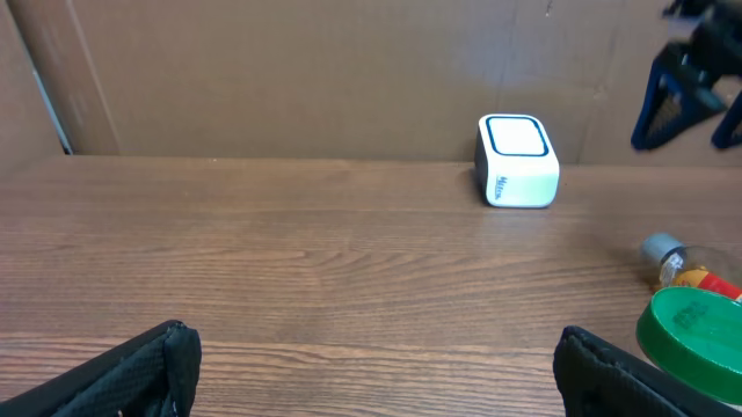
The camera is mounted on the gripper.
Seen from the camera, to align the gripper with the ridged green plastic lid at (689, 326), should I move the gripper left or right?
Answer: Right
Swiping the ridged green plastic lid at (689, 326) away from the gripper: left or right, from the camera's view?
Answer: Right
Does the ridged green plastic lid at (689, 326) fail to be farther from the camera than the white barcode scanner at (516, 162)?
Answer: Yes
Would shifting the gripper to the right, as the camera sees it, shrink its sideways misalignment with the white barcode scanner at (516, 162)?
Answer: Yes
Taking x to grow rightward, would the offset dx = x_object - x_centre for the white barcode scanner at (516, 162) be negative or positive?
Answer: Positive
